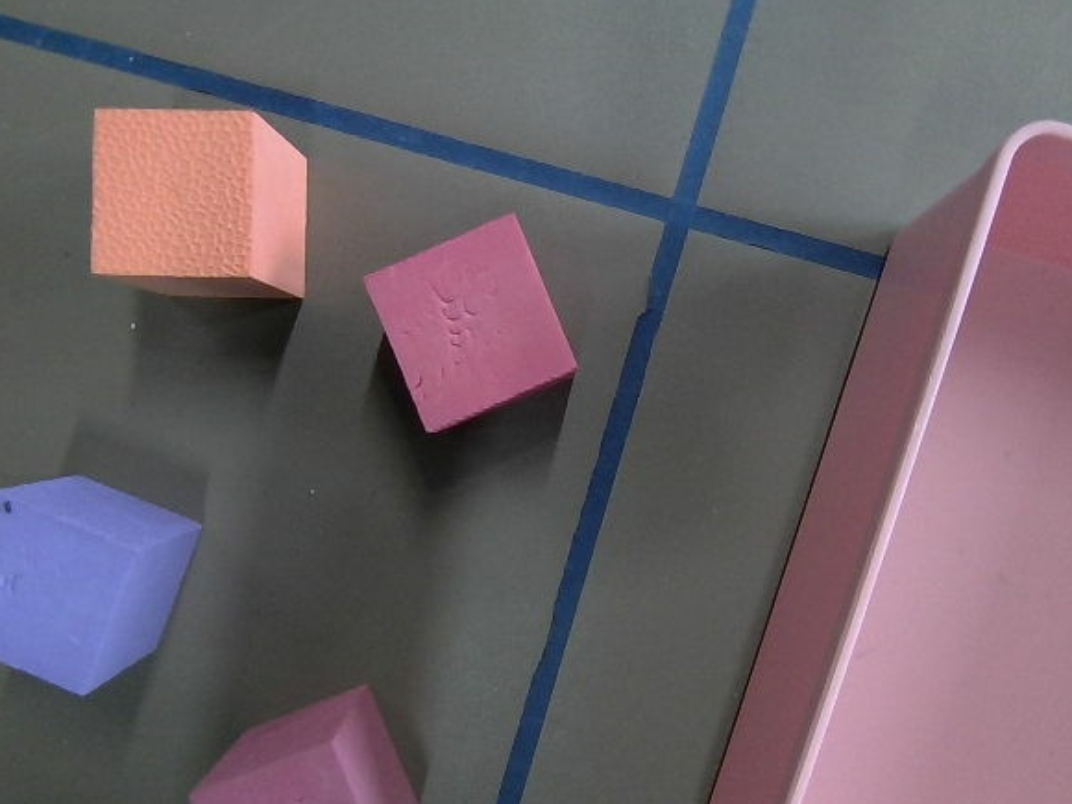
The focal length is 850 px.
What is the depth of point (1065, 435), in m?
0.359
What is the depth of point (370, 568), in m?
0.372
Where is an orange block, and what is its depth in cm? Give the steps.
Location: (194, 194)
Edges: (91, 201), (305, 204)
Size in the image = √((305 - 91)² + (204 - 201)²) = 214 px
True size ≈ 8.2 cm
Depth = focal length × true size / size in the image = 850 × 8.2 / 214 = 32.6 cm
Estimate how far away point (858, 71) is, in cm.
35.9
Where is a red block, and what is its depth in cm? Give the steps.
Location: (472, 322)
Edges: (438, 244), (503, 403)
Size in the image = √((503 - 438)² + (403 - 244)²) = 172 px
True size ≈ 6.2 cm
Depth = focal length × true size / size in the image = 850 × 6.2 / 172 = 30.6 cm
